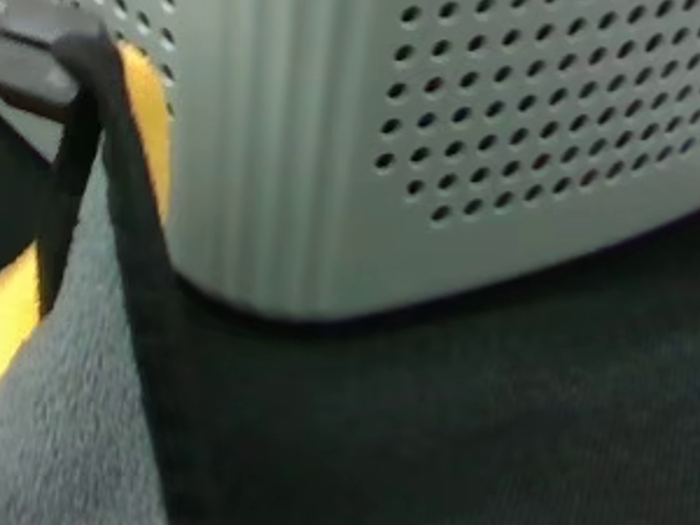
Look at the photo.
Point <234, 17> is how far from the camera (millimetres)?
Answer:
The camera is 325 millimetres from point <234, 17>.
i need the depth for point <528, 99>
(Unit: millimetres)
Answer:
Somewhere near 360 millimetres.
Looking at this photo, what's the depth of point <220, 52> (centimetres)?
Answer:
Roughly 33.4 centimetres.
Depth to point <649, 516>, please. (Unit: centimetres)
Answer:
Its depth is about 33.2 centimetres.
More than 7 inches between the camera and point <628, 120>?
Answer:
Yep.
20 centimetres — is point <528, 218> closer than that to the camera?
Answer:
Nope.
